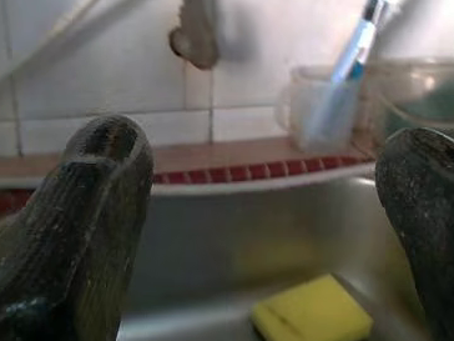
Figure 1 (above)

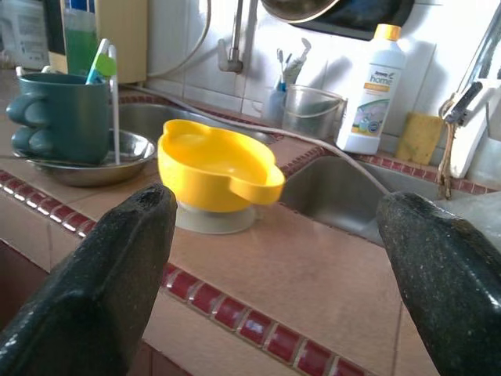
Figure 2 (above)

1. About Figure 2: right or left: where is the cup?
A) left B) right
A)
